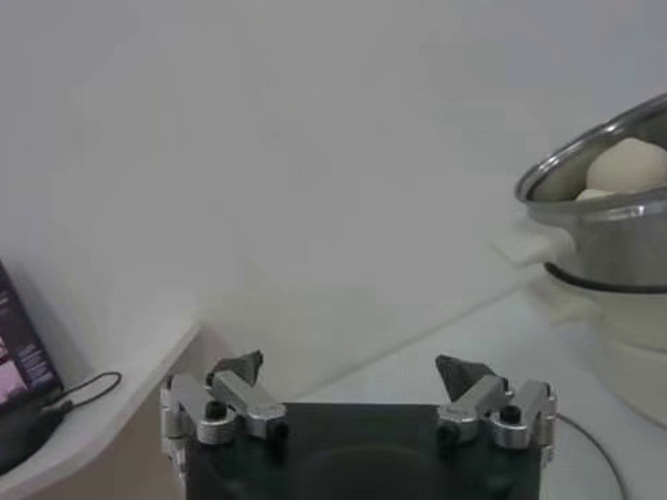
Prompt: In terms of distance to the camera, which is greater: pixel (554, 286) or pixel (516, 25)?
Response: pixel (516, 25)

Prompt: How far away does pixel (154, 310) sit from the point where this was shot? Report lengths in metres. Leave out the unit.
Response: 0.759

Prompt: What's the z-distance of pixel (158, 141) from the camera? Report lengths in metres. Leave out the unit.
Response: 0.699

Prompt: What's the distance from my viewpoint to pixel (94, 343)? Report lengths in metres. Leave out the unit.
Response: 0.778

